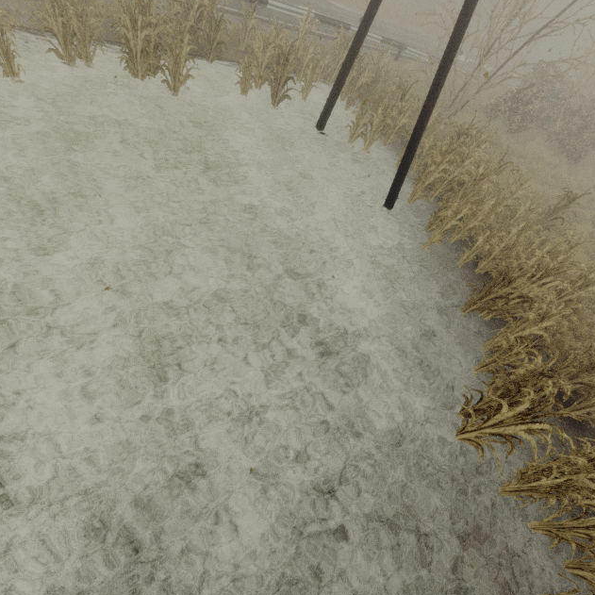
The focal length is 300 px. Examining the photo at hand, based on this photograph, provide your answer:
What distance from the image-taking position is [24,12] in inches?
300

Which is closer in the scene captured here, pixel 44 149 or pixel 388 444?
pixel 388 444

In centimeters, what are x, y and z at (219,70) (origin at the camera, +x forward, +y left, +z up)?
(1026, 266, 773)

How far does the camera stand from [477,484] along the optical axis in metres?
4.86

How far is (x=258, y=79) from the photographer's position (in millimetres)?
9904

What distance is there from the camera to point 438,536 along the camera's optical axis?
167 inches

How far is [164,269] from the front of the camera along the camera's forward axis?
17.4ft

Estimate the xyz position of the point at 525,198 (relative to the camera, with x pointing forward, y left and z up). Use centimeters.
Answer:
(1190, -896, 389)

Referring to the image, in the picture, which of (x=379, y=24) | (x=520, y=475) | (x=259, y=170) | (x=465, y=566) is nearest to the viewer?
(x=465, y=566)

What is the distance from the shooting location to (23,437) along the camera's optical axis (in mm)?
3452

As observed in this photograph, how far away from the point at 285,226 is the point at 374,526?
567 cm

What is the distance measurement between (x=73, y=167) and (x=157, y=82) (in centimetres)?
455

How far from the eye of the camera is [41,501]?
321 centimetres

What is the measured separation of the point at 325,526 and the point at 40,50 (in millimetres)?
12102

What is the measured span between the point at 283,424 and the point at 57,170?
6.32 m

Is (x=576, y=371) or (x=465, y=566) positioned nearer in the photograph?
(x=465, y=566)

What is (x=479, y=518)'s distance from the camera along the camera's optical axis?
4.55 metres

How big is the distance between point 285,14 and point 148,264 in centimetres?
1645

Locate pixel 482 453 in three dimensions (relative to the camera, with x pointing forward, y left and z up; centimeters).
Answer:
(448, -274, -231)

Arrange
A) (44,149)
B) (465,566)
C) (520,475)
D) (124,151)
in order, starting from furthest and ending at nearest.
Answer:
(124,151), (44,149), (520,475), (465,566)

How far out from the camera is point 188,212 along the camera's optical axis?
625 centimetres

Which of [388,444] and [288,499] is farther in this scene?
[388,444]

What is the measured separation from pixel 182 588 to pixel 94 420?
211 centimetres
